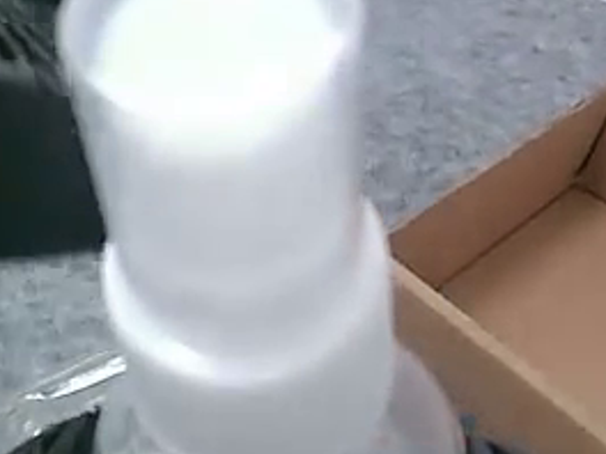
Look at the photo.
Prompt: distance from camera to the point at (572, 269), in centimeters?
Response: about 35 cm

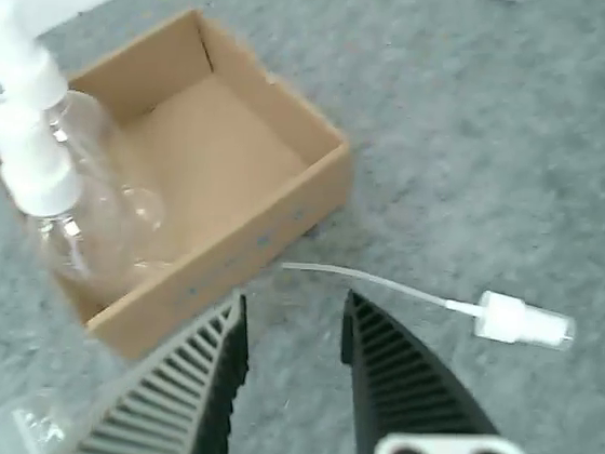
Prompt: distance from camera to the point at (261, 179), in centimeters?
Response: about 34 cm

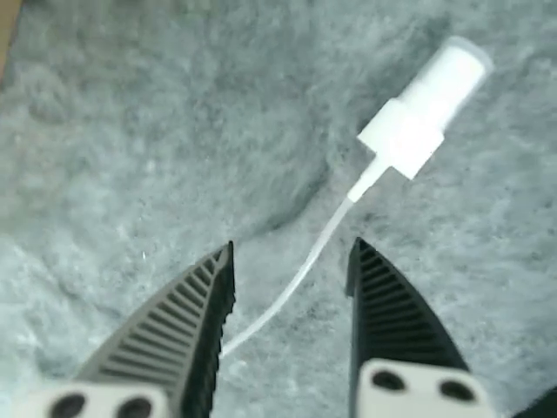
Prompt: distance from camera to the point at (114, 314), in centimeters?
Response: about 18 cm

